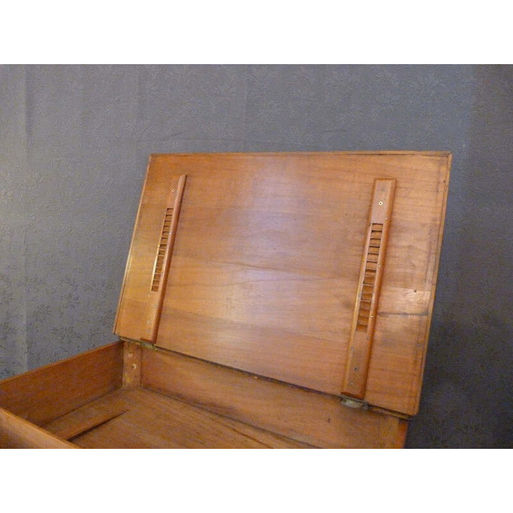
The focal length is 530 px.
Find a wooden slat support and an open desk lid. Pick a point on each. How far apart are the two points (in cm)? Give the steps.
Wooden slat support: at (369, 288), depth ~ 105.3 cm
Open desk lid: at (292, 267), depth ~ 114.5 cm
Offset in the image plane ~ 15.1 cm
Depth offset = 114.5 - 105.3 = 9.2 cm
Distance = sqrt(offset in the image plane**2 + depth offset**2) = sqrt(15.1**2 + 9.2**2) = 17.7 cm
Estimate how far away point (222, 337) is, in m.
1.183
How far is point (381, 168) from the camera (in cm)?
109.4
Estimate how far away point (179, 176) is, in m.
1.318
